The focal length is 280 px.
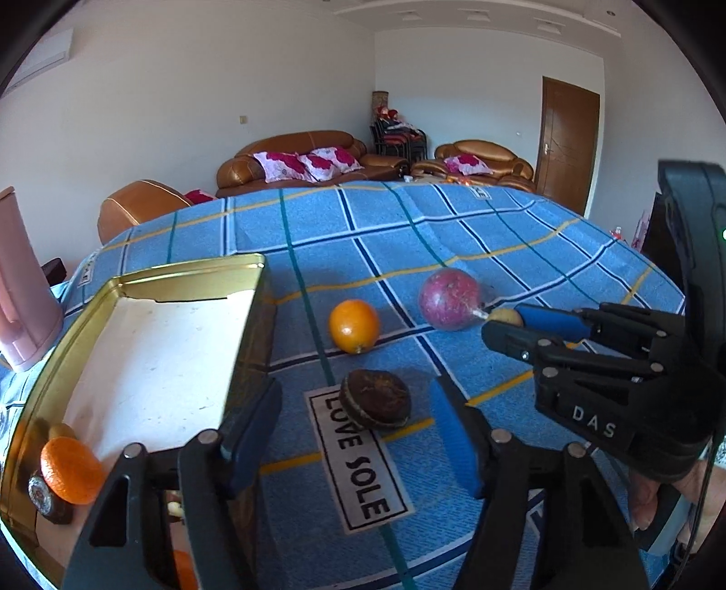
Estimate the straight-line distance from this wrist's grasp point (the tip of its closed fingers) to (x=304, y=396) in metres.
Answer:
0.057

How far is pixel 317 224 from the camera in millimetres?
317

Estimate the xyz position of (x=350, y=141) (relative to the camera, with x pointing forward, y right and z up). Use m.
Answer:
(3.027, -0.058, 2.124)

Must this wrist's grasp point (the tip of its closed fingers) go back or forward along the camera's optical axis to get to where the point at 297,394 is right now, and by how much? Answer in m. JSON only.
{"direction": "forward", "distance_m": 0.043}

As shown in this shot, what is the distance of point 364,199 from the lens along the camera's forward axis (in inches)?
13.44

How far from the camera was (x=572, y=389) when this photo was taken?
74 mm

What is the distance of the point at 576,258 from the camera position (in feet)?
0.948

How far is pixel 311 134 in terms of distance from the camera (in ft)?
8.603

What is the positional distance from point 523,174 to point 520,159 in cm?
25.6

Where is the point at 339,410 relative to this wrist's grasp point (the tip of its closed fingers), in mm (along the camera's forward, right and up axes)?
(33, -10, -27)

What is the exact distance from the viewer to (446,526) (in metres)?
0.103

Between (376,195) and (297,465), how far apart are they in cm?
32.9

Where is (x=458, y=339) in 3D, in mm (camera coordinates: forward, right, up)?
(211, 83, -23)

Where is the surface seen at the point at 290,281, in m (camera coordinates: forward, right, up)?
(0.268, -0.064, 0.028)

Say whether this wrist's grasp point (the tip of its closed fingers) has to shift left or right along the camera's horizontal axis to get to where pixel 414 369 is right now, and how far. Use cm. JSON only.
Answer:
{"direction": "right", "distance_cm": 4.1}

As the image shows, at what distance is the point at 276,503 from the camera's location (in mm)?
115

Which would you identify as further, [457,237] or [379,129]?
[379,129]

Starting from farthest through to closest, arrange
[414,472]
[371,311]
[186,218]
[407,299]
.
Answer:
[186,218]
[407,299]
[371,311]
[414,472]

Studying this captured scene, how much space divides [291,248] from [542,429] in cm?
29.3

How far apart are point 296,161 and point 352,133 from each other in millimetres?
1788

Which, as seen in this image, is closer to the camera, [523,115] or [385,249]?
[385,249]

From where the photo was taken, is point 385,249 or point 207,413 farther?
point 385,249

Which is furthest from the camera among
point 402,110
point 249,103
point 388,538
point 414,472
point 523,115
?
point 402,110

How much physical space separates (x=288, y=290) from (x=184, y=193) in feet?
8.002

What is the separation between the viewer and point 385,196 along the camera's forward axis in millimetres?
352

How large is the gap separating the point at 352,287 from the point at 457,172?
3163mm

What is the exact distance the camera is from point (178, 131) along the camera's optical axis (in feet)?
5.350
